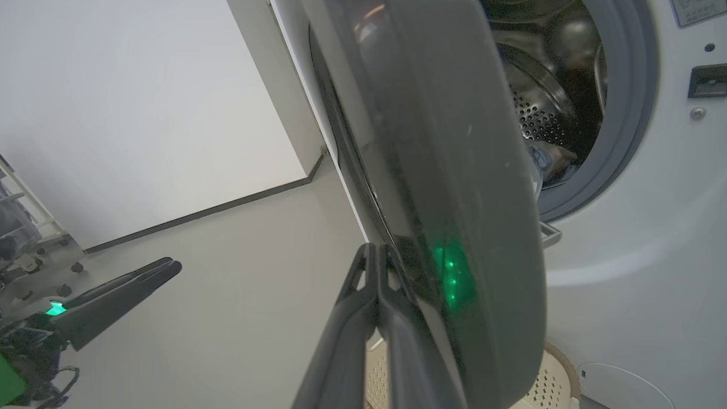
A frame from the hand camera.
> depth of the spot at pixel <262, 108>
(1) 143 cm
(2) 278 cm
1
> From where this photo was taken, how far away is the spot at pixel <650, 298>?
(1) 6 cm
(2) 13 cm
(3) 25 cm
3
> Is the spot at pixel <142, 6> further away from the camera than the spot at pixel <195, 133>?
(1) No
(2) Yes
1
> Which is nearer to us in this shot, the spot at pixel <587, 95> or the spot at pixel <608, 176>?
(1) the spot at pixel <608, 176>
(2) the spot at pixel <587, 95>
1
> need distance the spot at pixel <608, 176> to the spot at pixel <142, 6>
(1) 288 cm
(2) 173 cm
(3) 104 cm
2
